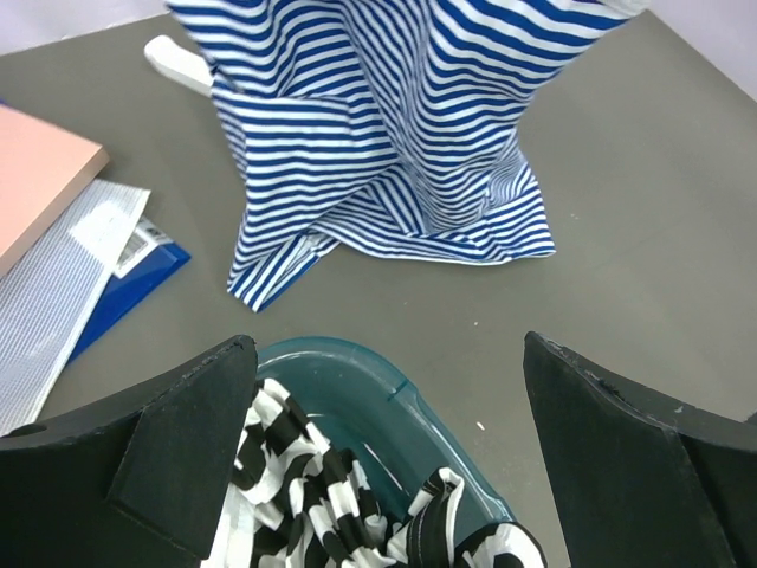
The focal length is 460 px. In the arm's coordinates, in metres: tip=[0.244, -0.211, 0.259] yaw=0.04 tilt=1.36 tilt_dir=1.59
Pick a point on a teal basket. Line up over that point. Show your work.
Teal basket: at (369, 408)
Spot straight below the gripper: (357, 451)
Gap right in the picture ≈ 0.005 m
Gap up in the picture ≈ 0.022 m
Picture right, in the arm's axes = (cos(yaw), sin(yaw)) = (cos(0.04), sin(0.04)) = (0.999, 0.040)
Picture up, in the arm's axes = (-sin(yaw), cos(yaw)) = (-0.040, 0.999)
Move = gap right * picture right + gap up * picture up = 0.005 * (0.999, 0.040) + 0.022 * (-0.040, 0.999) = (0.004, 0.022) m
Target = tip + move = (0.244, -0.211) + (0.004, 0.022) = (0.248, -0.189) m
Distance to move = sqrt(0.004^2 + 0.022^2) = 0.022 m
Already lined up (within 0.02 m)? 0.022 >= 0.02, so no
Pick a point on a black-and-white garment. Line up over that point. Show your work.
Black-and-white garment: at (301, 508)
Spot straight below the gripper: (357, 451)
Gap right in the picture ≈ -0.035 m
Gap up in the picture ≈ -0.042 m
Picture right, in the arm's axes = (cos(yaw), sin(yaw)) = (cos(0.04), sin(0.04)) = (0.999, 0.040)
Picture up, in the arm's axes = (-sin(yaw), cos(yaw)) = (-0.040, 0.999)
Move = gap right * picture right + gap up * picture up = -0.035 * (0.999, 0.040) + (-0.042) * (-0.040, 0.999) = (-0.033, -0.043) m
Target = tip + move = (0.244, -0.211) + (-0.033, -0.043) = (0.211, -0.254) m
Distance to move = sqrt((-0.033)^2 + (-0.043)^2) = 0.054 m
Already lined up (within 0.02 m)? 0.054 >= 0.02, so no
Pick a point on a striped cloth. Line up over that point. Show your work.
Striped cloth: at (424, 176)
Spot straight below the gripper: (357, 451)
Gap right in the picture ≈ 0.034 m
Gap up in the picture ≈ 0.162 m
Picture right, in the arm's axes = (cos(yaw), sin(yaw)) = (cos(0.04), sin(0.04)) = (0.999, 0.040)
Picture up, in the arm's axes = (-sin(yaw), cos(yaw)) = (-0.040, 0.999)
Move = gap right * picture right + gap up * picture up = 0.034 * (0.999, 0.040) + 0.162 * (-0.040, 0.999) = (0.027, 0.163) m
Target = tip + move = (0.244, -0.211) + (0.027, 0.163) = (0.271, -0.048) m
Distance to move = sqrt(0.027^2 + 0.163^2) = 0.165 m
Already lined up (within 0.02 m)? 0.165 >= 0.02, so no
